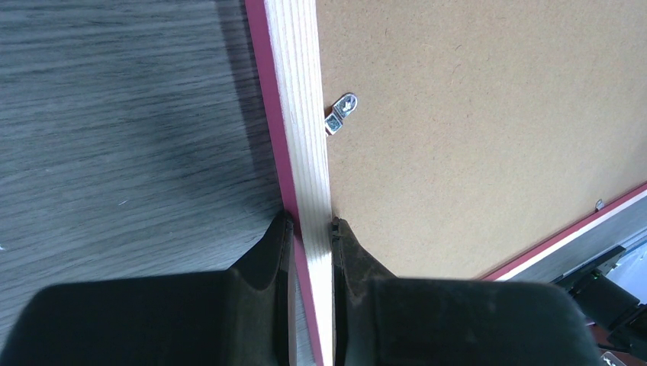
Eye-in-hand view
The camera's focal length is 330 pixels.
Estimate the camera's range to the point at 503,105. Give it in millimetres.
174 millimetres
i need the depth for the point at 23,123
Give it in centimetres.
8.9 centimetres
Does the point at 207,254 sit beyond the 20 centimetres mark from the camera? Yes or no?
no
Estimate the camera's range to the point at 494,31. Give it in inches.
5.7 inches
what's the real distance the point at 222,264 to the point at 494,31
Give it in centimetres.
16.0 centimetres
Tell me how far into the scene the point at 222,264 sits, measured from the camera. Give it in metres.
0.150 metres
